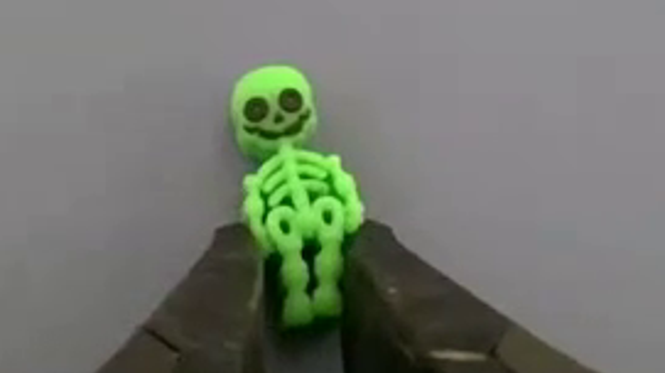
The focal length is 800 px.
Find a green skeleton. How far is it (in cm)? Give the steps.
Pixel: (303, 207)
Edge pixels: (255, 72), (339, 313)
Apparent size = √((339 - 255)² + (313 - 72)²) = 255 px
Physical size ≈ 3.5 cm
Depth = focal length × physical size / apparent size = 800 × 3.5 / 255 = 11.0 cm
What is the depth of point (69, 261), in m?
0.113
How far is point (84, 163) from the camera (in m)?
0.117
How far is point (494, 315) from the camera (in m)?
0.077
